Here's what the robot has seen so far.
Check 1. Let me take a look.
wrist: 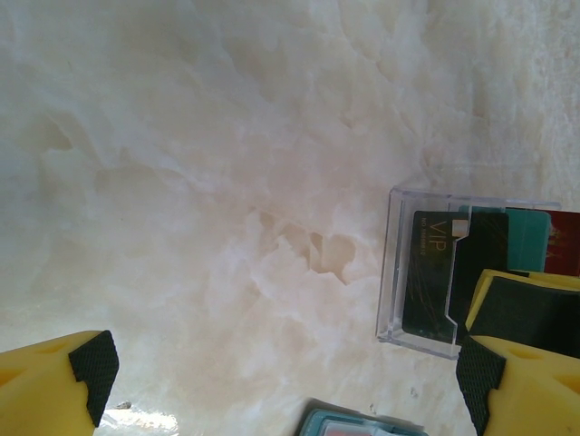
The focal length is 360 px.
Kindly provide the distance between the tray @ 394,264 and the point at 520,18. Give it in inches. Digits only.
10.4
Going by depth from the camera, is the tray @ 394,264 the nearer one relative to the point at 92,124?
no
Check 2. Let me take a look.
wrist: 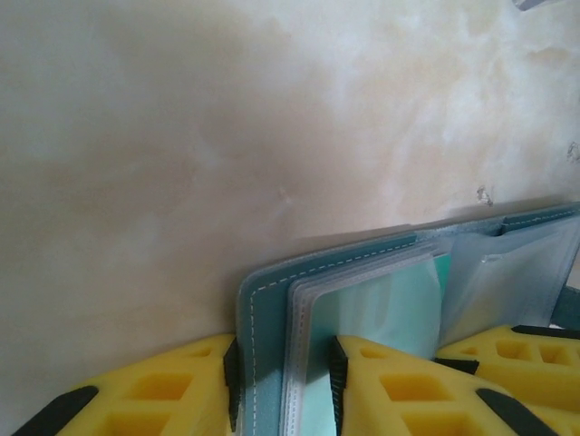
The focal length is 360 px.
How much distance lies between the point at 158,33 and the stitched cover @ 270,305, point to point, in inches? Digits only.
2.4
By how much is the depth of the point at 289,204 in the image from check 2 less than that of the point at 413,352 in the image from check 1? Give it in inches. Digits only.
7.7
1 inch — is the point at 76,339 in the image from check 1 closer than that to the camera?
no
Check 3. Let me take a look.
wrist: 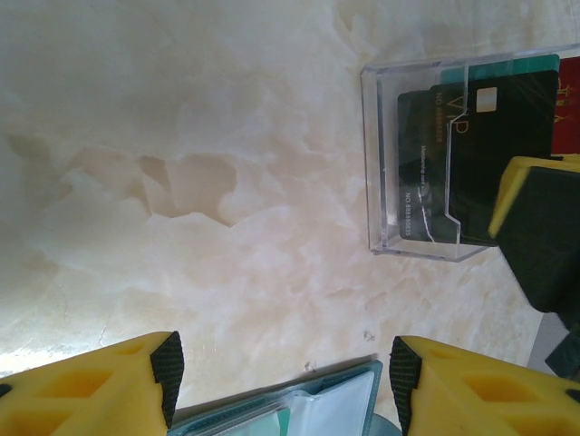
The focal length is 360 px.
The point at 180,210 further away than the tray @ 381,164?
no
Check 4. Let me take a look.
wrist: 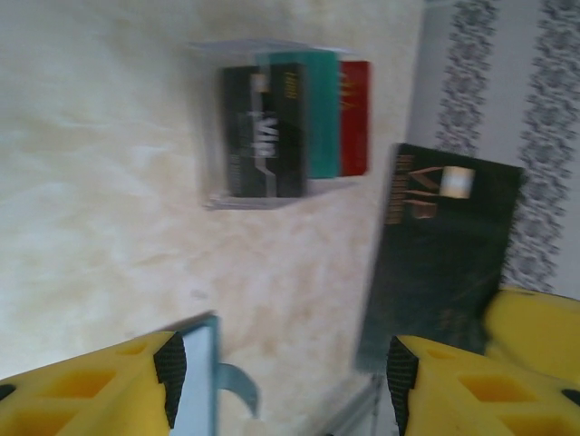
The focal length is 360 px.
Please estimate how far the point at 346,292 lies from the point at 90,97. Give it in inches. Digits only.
15.3
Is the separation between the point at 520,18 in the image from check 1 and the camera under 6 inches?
no
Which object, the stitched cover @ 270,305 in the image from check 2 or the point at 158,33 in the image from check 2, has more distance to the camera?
stitched cover @ 270,305 in the image from check 2
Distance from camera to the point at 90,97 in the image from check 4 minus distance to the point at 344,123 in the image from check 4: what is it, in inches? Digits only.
-3.7
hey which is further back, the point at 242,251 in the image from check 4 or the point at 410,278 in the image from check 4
point at 242,251 in the image from check 4
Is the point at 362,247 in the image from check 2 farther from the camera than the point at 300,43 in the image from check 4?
no
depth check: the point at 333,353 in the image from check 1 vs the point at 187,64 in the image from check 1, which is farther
point at 333,353 in the image from check 1
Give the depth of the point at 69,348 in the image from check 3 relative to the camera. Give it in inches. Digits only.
4.8
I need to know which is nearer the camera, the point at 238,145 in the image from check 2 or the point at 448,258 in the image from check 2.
point at 238,145 in the image from check 2
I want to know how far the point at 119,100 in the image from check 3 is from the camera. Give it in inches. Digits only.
4.6
